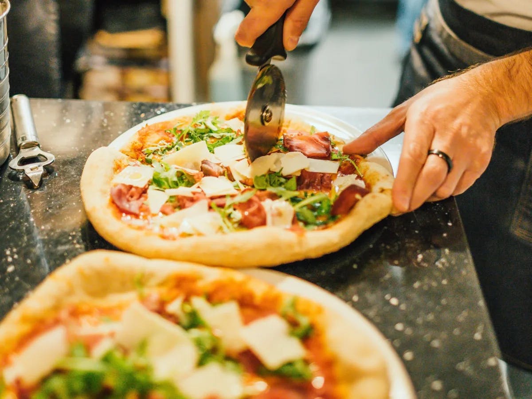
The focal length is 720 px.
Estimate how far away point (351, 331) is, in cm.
56.3
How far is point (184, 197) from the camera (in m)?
0.69
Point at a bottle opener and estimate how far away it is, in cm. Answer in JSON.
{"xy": [28, 143], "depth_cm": 76.0}
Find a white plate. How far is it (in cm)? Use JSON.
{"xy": [290, 114], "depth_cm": 82.3}
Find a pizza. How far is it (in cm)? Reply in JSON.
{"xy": [232, 193], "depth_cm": 69.5}
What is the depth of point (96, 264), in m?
0.60
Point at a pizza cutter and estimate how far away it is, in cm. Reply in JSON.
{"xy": [265, 93], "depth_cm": 71.7}
